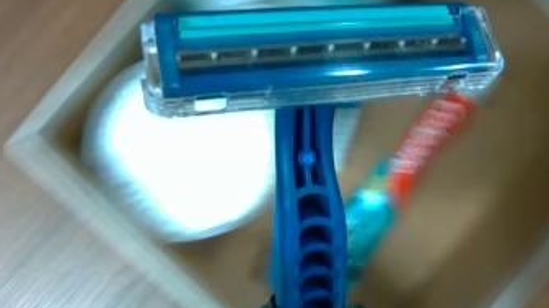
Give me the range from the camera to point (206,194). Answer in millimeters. 224 mm from the camera.
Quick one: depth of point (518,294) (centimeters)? The depth is 29.2 cm.
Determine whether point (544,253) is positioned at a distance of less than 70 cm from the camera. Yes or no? yes
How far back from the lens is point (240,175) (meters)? It's roughly 0.226 m from the lens.
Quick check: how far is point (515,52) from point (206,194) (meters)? ~0.199 m
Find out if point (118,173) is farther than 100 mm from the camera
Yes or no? yes
